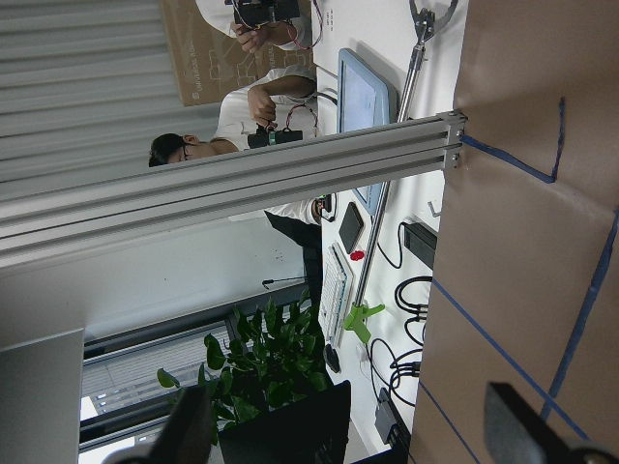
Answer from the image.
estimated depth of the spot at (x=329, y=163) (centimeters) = 49.1
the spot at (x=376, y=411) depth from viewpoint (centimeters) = 126.1
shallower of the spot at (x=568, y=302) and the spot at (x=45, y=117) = spot at (x=568, y=302)
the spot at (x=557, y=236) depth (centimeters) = 44.8
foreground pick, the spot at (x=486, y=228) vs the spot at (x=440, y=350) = spot at (x=486, y=228)
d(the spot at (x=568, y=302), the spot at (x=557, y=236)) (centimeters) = 6.9
